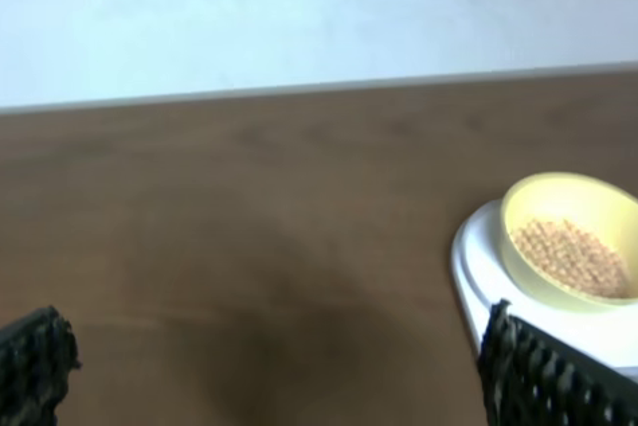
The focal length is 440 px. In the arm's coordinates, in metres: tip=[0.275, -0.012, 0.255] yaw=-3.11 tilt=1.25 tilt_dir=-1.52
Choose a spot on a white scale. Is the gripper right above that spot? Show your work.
White scale: pixel (627, 336)
Spot straight below the gripper: below the picture
Error right in the picture ≈ 0.252 m
Error up in the picture ≈ 0.110 m
Picture right, in the arm's axes = (cos(yaw), sin(yaw)) = (cos(-3.11), sin(-3.11)) = (-1.000, -0.032)
Picture up, in the arm's axes = (-sin(yaw), cos(yaw)) = (0.032, -1.000)
Move = error right · picture right + error up · picture up = 0.252 · (-1.000, -0.032) + 0.110 · (0.032, -1.000) = (-0.248, -0.118) m
Goal = tip + move = (0.275, -0.012) + (-0.248, -0.118) = (0.027, -0.130) m
Distance to move = √((-0.248)² + (-0.118)²) = 0.275 m
Lined up (within 0.02 m)? 0.275 ≥ 0.02, so no
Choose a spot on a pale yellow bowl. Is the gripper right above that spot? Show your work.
Pale yellow bowl: pixel (555, 196)
Spot straight below the gripper: below the picture
Error right in the picture ≈ 0.225 m
Error up in the picture ≈ 0.213 m
Picture right, in the arm's axes = (cos(yaw), sin(yaw)) = (cos(-3.11), sin(-3.11)) = (-1.000, -0.032)
Picture up, in the arm's axes = (-sin(yaw), cos(yaw)) = (0.032, -1.000)
Move = error right · picture right + error up · picture up = 0.225 · (-1.000, -0.032) + 0.213 · (0.032, -1.000) = (-0.218, -0.220) m
Goal = tip + move = (0.275, -0.012) + (-0.218, -0.220) = (0.057, -0.232) m
Distance to move = √((-0.218)² + (-0.220)²) = 0.310 m
Lined up (within 0.02 m)? 0.310 ≥ 0.02, so no
